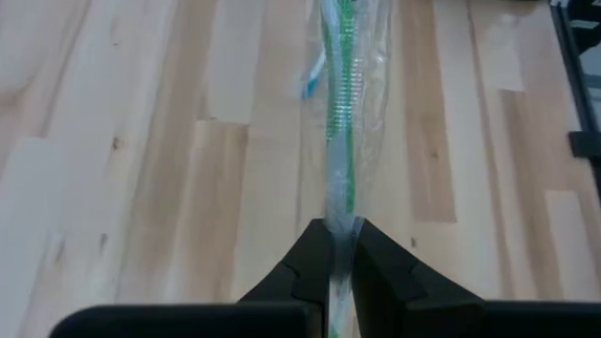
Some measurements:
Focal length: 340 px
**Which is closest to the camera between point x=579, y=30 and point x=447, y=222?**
point x=447, y=222

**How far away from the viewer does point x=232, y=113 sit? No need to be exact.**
29 centimetres

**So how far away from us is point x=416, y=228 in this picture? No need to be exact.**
27 centimetres

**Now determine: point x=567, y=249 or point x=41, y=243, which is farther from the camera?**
point x=567, y=249

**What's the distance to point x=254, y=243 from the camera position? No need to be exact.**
26 centimetres

